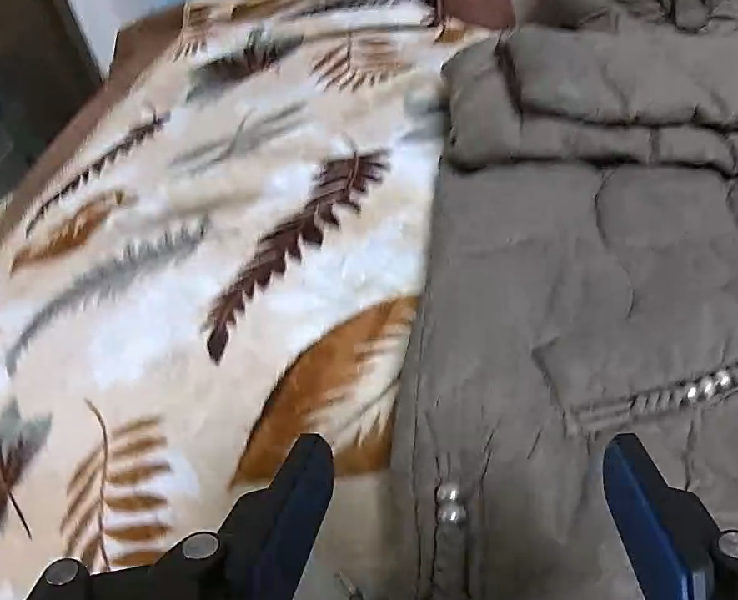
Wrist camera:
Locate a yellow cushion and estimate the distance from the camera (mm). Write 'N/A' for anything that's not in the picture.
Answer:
N/A
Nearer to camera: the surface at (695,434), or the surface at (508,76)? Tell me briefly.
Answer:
Closer: the surface at (695,434)
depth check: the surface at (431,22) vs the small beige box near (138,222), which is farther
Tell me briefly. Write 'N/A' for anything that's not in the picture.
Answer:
N/A
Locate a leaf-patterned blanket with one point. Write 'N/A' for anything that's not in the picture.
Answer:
(157,285)
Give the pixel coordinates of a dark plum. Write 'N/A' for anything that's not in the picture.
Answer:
N/A
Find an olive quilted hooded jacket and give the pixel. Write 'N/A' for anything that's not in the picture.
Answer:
(708,285)
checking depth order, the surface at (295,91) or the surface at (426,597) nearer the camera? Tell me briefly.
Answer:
It looks like the surface at (426,597) is nearer.
